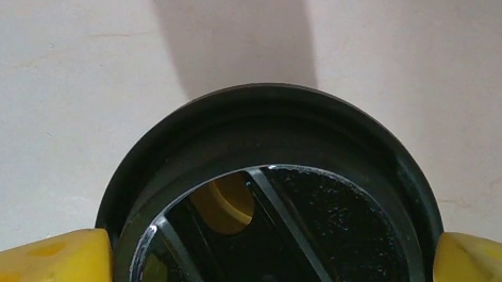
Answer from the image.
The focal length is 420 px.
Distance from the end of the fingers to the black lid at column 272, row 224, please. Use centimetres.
0.6 cm.
